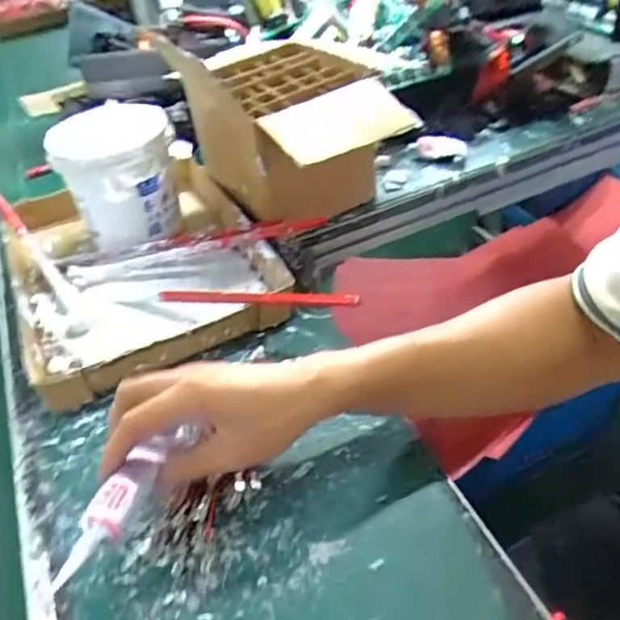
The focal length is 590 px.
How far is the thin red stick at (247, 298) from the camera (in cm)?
50.9
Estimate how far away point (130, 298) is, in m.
0.593
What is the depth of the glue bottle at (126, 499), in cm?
35.2
